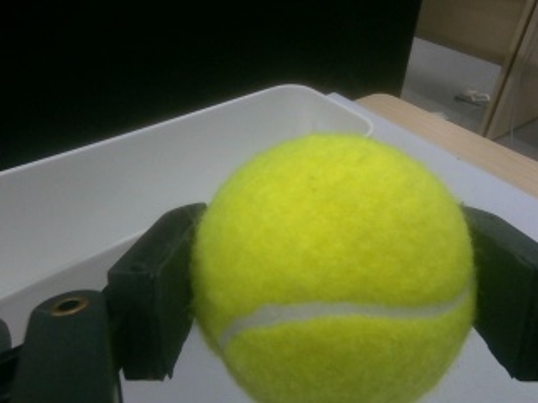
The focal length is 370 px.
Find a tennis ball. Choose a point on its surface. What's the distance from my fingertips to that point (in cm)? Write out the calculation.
Where the fingertips would meet: pixel (322, 222), depth ≈ 11.2 cm
Tennis ball: pixel (335, 281), depth ≈ 6.7 cm
Ahead = object depth − fingertip depth = 6.7 − 11.2 = -4.5 cm
Right of the fingertips ≈ -0.1 cm
Down from the fingertips ≈ 0.8 cm
Straight-line distance = √(ahead² + right² + down²) = √((-4.5)² + (-0.1)² + 0.8²) = 4.6 cm
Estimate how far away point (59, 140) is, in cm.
103.3
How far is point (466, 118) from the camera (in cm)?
184.7
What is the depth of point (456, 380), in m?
0.211
